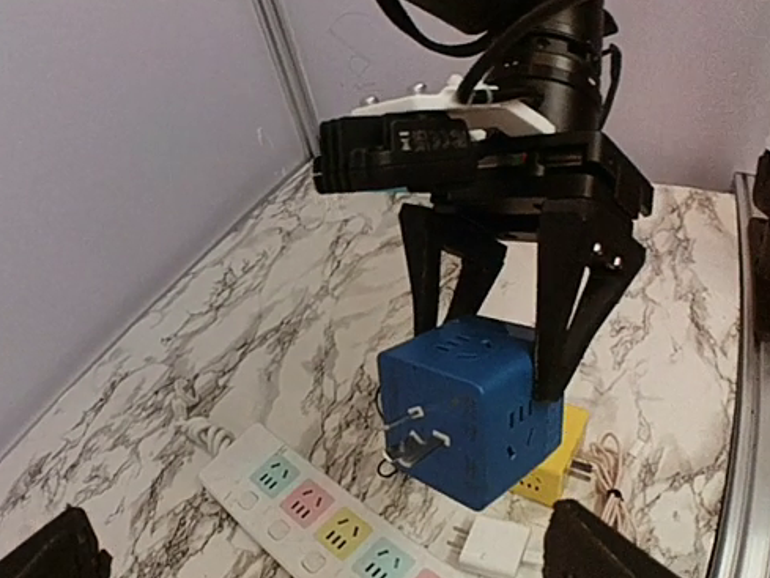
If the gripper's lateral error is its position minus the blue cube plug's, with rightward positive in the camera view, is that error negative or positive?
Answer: negative
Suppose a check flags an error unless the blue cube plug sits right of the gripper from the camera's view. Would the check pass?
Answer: yes
